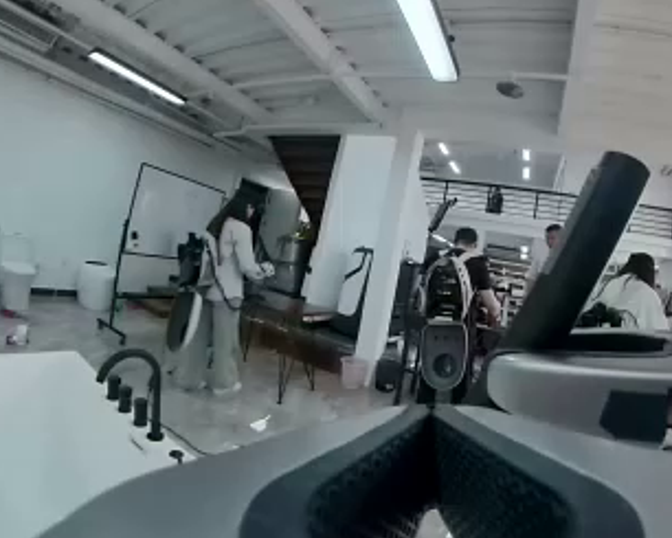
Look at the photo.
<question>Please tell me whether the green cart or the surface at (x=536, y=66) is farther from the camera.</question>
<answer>I can't answer that: there isn't a green cart in the photo.</answer>
<question>Estimate how far from the lens the surface at (x=532, y=93) is. (in m) Roughly is fine.</question>
<answer>~2.3 meters</answer>
